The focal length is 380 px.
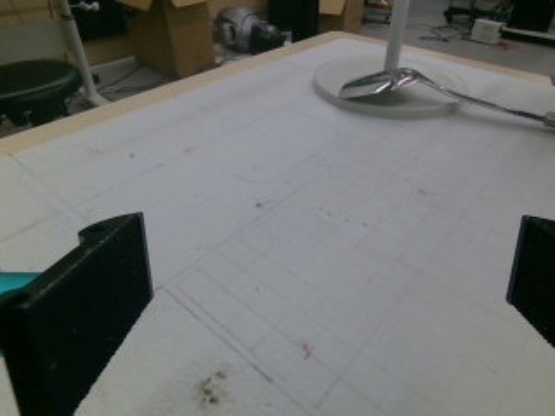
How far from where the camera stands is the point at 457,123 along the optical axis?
44.1cm

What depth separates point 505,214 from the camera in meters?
0.309

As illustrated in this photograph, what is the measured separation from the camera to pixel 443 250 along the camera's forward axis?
27.7 cm

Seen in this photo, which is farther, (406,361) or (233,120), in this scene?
(233,120)

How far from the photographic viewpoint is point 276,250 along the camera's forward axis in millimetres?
279

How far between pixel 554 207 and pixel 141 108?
0.457 meters

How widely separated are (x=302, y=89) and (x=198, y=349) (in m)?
0.402

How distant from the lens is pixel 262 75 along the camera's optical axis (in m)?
0.565

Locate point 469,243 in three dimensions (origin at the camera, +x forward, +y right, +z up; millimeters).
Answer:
(282, 147, -27)

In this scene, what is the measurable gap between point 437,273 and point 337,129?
0.221m

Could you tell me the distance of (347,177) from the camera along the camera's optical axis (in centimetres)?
35.2

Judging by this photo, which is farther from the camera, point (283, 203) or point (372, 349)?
point (283, 203)

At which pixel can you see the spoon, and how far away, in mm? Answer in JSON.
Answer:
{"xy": [384, 82], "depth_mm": 461}

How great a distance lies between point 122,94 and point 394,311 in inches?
87.65

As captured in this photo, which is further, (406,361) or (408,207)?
(408,207)

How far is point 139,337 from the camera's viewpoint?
0.224 meters

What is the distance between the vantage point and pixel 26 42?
1.741m

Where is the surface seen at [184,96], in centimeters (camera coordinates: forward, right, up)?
(50.3, -12.3, 14.8)
